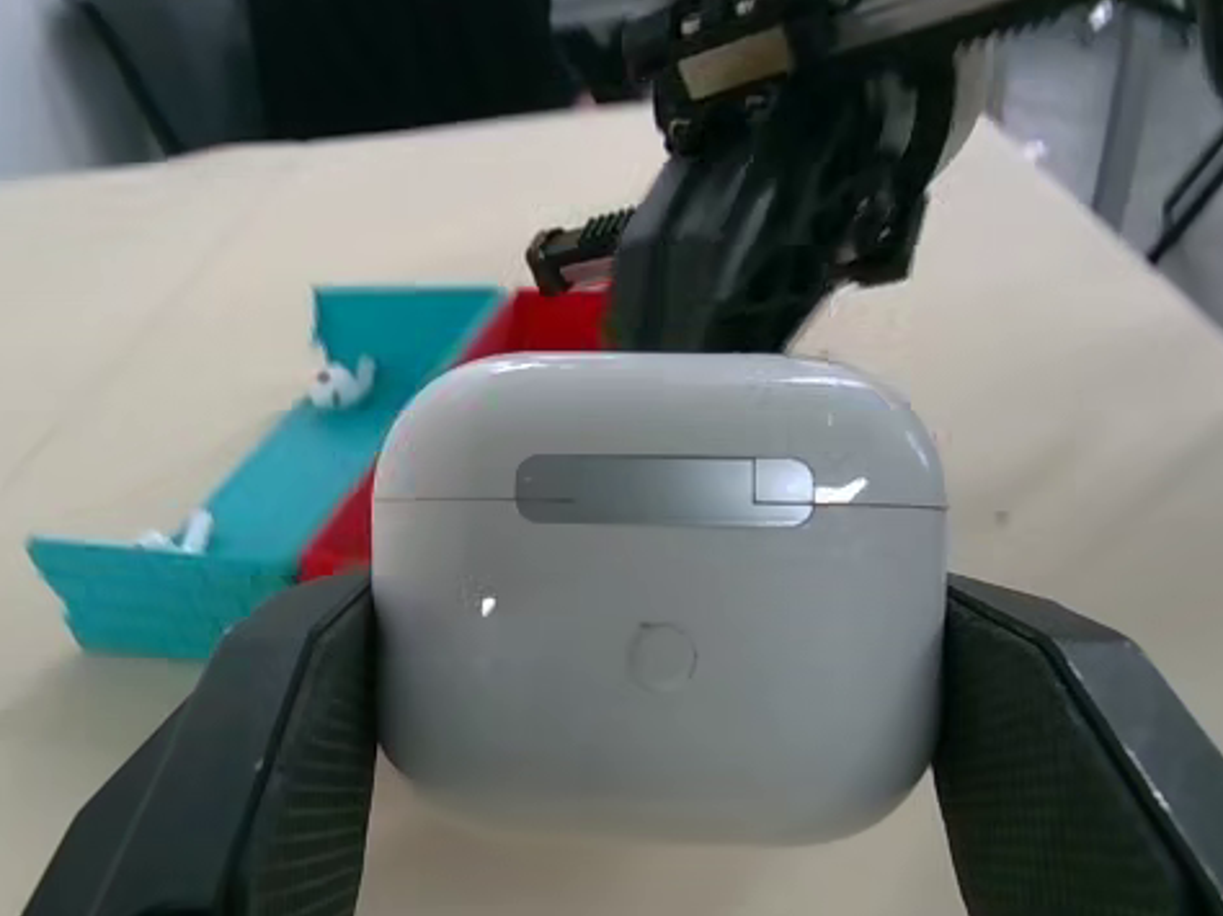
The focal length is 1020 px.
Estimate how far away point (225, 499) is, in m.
0.348
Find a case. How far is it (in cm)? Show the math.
Position in the image: (661, 599)
Edge pixels: (373, 590), (943, 605)
Size in pixels = √((943 - 373)² + (605 - 590)²) = 570 px
Physical size ≈ 5.2 cm
Distance = focal length × physical size / size in pixels = 1020 × 5.2 / 570 = 9.3 cm
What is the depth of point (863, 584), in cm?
8.8
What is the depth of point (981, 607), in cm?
9.1
